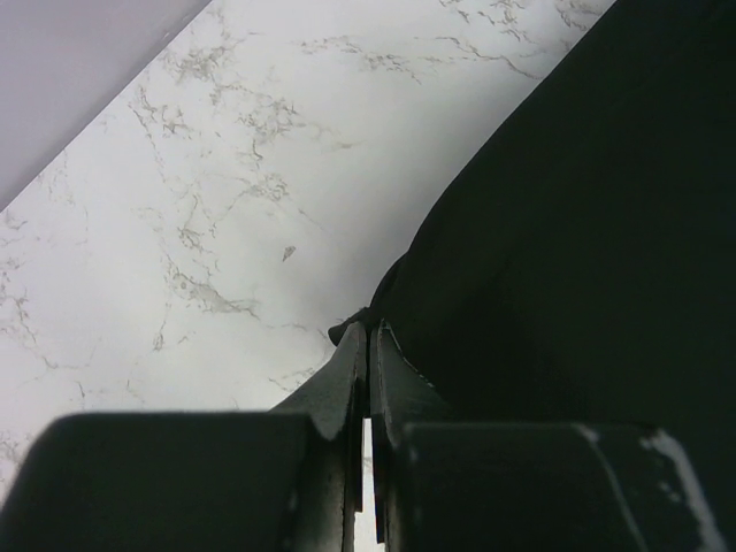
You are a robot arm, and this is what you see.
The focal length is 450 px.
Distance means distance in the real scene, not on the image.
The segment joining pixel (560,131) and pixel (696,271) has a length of 10.0cm.
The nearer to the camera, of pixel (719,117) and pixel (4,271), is pixel (719,117).
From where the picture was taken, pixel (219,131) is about 30.1cm away.
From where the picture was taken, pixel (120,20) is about 28.6cm away.
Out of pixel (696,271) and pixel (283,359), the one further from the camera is pixel (283,359).
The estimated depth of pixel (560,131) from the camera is 23.3cm.
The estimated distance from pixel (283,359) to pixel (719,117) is 27.4cm.
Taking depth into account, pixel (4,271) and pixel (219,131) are 19.9cm apart.
